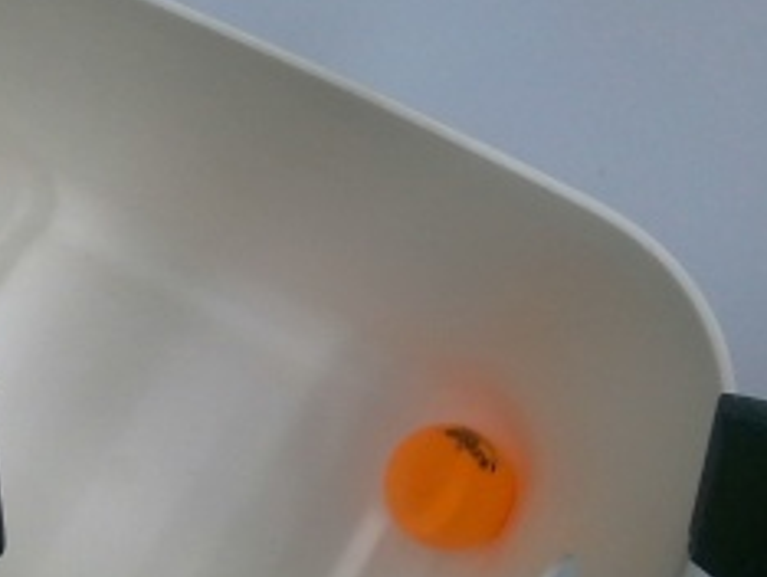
Width-wise, the orange ball comes in at 1.8 inches.
The scene depth at the orange ball is 9.1 inches.
